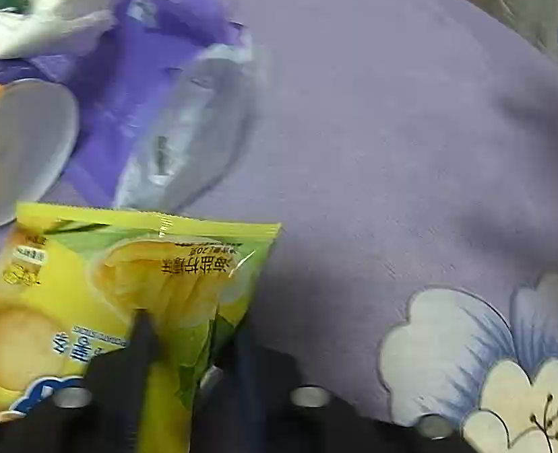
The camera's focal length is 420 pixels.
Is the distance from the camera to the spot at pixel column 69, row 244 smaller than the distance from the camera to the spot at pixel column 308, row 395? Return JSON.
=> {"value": false}
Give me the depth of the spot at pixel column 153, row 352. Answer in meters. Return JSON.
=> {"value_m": 0.097}
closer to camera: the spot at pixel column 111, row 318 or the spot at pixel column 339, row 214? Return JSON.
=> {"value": "spot at pixel column 111, row 318"}
